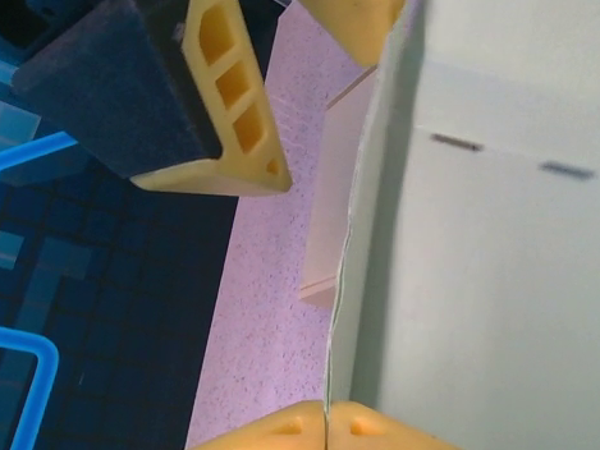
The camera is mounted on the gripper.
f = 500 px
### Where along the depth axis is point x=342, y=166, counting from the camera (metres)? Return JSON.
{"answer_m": 0.323}

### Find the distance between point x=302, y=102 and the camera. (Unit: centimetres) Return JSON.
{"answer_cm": 54.0}

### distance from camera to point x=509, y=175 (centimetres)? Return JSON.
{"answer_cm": 19.7}

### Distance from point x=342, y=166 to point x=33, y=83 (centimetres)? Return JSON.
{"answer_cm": 22.4}

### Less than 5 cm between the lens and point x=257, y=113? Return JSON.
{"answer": false}

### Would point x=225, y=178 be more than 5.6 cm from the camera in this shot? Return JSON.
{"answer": true}

